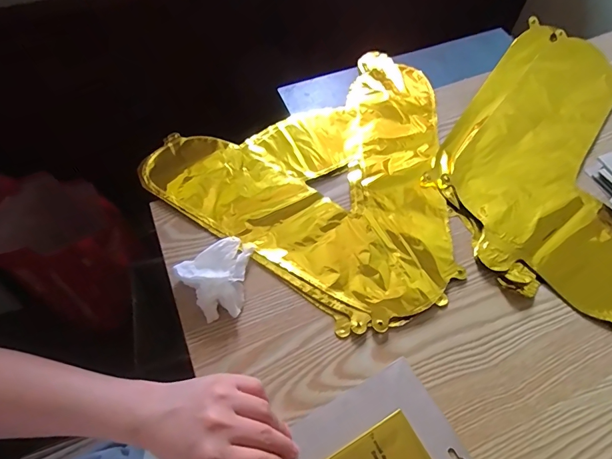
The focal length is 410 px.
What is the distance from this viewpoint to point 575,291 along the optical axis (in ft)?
1.410

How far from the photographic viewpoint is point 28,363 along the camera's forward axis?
0.348 metres

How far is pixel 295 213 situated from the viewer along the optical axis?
470 mm

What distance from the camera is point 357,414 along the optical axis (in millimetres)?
365

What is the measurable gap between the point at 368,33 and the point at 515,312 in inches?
36.62

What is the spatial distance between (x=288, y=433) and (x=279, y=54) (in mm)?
942

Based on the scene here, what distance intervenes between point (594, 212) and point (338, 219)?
0.997 ft

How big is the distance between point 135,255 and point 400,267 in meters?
0.666

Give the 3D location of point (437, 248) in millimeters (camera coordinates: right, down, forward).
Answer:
(145, 21, 450)

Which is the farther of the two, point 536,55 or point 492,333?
point 536,55

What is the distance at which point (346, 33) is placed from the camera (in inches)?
42.89

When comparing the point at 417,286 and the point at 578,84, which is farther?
the point at 578,84

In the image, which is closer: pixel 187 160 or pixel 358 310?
pixel 358 310

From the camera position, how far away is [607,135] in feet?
1.803

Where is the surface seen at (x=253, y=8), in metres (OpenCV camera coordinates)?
(-0.117, -0.487, 0.897)

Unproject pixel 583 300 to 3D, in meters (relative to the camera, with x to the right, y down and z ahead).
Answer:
(0.290, 0.074, 0.425)

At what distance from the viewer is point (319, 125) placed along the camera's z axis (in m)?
0.542

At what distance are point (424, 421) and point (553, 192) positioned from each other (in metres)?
0.318

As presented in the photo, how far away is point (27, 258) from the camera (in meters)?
0.887

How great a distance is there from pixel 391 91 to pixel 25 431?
1.842 ft

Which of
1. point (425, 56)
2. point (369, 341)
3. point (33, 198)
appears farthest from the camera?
point (33, 198)

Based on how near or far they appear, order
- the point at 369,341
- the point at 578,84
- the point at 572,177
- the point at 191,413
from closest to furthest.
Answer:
1. the point at 191,413
2. the point at 369,341
3. the point at 572,177
4. the point at 578,84

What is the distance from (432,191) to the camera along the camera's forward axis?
1.600ft
